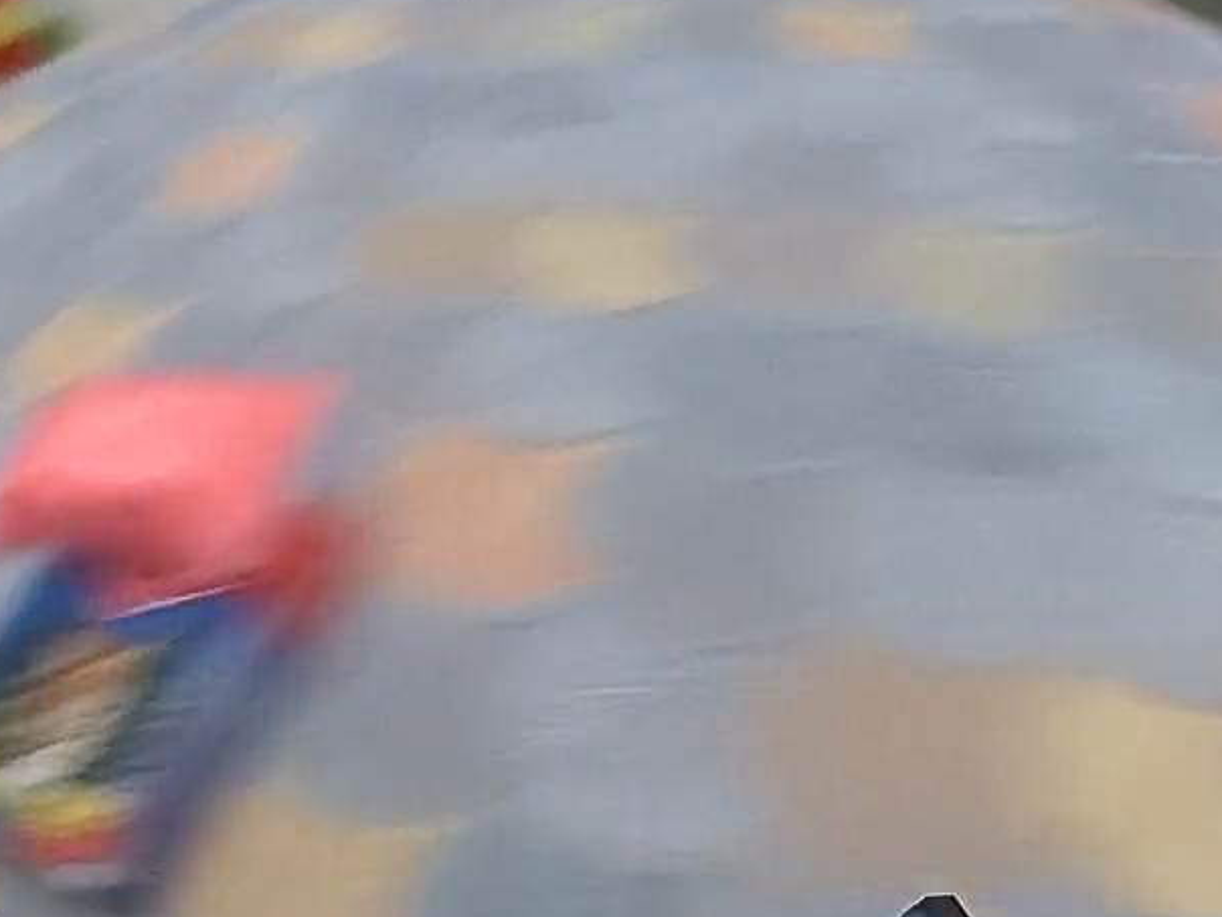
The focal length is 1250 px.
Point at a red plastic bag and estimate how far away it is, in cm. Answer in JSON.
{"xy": [148, 476], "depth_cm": 22.7}
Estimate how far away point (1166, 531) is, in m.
0.214
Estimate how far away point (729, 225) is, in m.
0.310
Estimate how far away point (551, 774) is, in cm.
21.3
